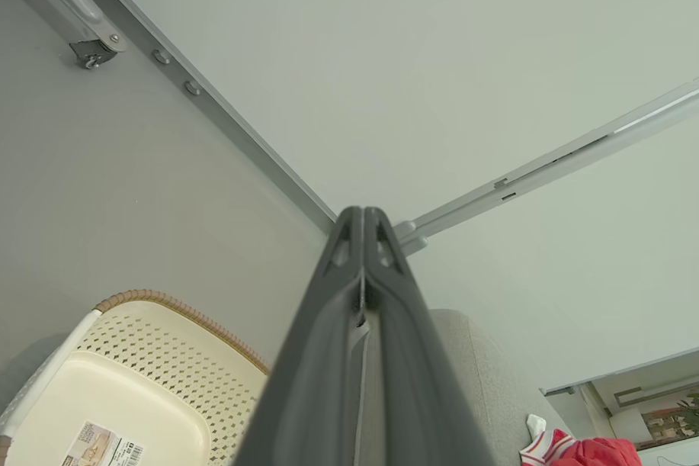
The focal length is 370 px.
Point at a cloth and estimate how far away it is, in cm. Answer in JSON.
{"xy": [562, 461], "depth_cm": 49.9}
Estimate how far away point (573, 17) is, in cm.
67.0
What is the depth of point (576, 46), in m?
0.70
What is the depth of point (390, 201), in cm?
94.9
